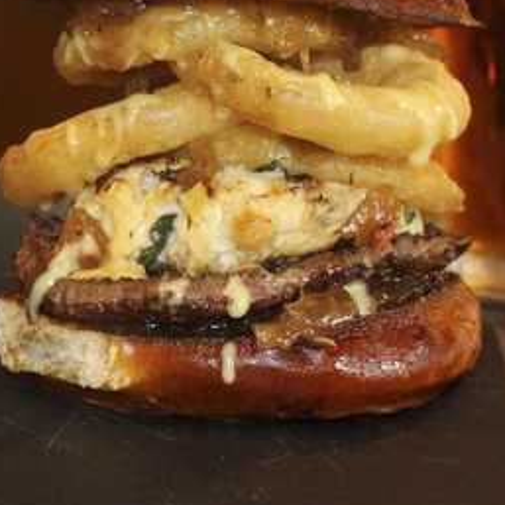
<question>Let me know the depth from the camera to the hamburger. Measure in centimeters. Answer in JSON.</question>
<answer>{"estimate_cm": 71.8}</answer>
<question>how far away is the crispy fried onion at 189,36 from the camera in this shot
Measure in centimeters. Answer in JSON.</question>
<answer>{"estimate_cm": 71.4}</answer>
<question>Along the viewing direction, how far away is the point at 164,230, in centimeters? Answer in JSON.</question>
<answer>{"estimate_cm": 70.6}</answer>
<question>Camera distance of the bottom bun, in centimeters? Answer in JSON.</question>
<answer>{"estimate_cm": 69.4}</answer>
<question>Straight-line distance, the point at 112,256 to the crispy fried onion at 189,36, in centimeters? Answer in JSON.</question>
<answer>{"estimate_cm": 5.6}</answer>
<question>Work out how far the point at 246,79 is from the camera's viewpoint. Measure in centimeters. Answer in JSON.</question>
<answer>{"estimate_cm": 69.5}</answer>
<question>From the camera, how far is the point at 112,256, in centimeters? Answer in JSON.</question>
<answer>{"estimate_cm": 70.8}</answer>
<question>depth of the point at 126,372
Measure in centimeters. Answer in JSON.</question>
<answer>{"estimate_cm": 69.7}</answer>
